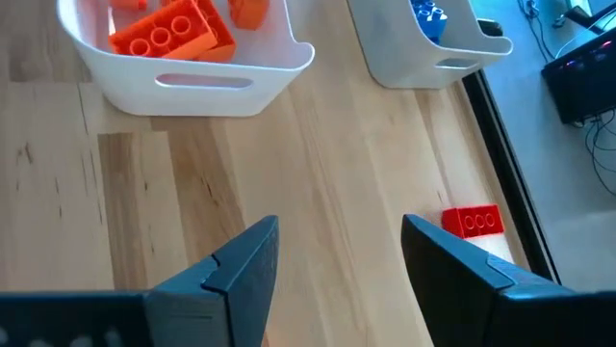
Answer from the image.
To be placed on the red block at <469, 222>, does the orange block at <255, 13> have to go down or up in the frame?
down
To bring the red block at <469, 222> to the orange block at <255, 13>, should the robot move it toward the left or the right side of the image?
left
Picture the gripper moving 0.096 m forward the way it points: would its fingertips end up past the red block at <469, 222>? (yes/no)
no
Would a 0.29 m advance of the gripper push its fingertips past the spot where they're even with the orange block at <255, 13>? (yes/no)
yes
